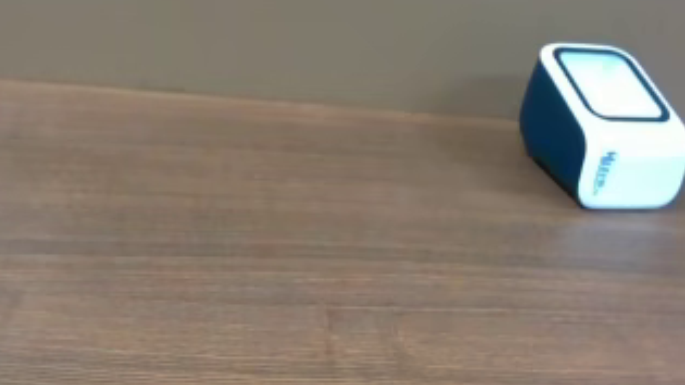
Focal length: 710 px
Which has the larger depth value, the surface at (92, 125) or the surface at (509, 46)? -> The surface at (509, 46).
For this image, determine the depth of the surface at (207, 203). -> Roughly 18.4 in.
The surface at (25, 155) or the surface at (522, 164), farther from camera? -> The surface at (522, 164).
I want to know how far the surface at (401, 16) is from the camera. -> Roughly 24.0 in.
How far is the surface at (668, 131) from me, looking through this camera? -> Roughly 21.2 in.
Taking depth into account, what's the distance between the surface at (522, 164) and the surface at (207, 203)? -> Roughly 10.7 in.
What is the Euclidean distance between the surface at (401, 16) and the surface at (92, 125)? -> Roughly 10.8 in.
